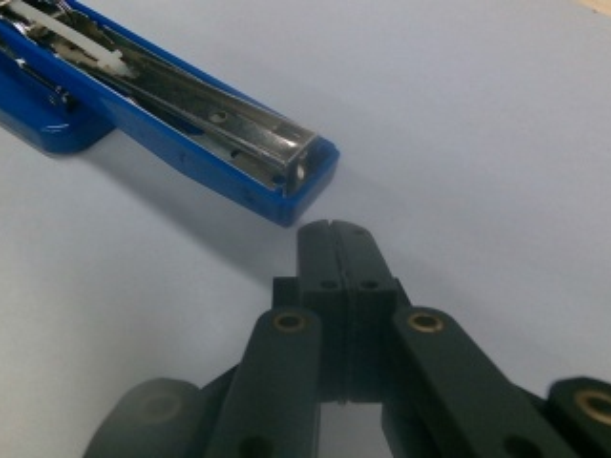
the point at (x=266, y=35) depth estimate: 19 centimeters
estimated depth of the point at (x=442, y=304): 13 centimeters
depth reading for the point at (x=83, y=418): 10 centimeters
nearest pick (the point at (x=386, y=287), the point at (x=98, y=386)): the point at (x=386, y=287)
